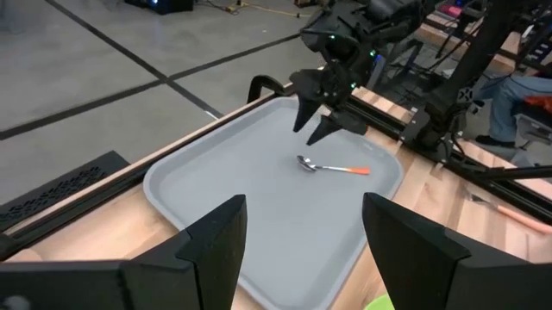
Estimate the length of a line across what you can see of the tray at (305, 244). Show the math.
Actual size: about 36.3 cm
Edge pixels: (183, 147), (362, 249)
Apparent size = sqrt((362 - 183)^2 + (249 - 147)^2) = 206 px
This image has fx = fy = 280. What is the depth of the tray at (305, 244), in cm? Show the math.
Depth = focal length * actual size / apparent size = 280 * 36.3 / 206 = 49.3 cm
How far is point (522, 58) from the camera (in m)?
1.655
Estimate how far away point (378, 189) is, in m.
0.594
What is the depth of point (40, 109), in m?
1.701
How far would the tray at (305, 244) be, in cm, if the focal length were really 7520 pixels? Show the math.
Depth = focal length * actual size / apparent size = 7520 * 36.3 / 206 = 1325.1 cm
